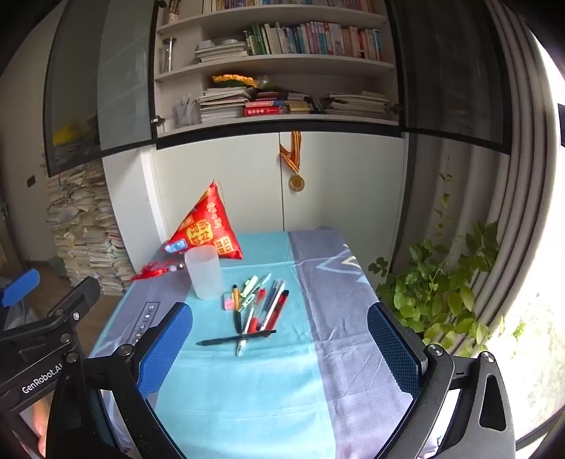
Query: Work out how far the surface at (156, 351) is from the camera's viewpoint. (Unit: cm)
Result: 6.9
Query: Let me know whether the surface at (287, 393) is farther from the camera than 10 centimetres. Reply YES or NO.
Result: YES
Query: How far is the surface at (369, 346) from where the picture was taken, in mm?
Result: 307
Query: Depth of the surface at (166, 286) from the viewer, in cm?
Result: 46.6
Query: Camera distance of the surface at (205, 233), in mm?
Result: 514
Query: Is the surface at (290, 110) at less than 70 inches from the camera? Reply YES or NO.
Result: YES
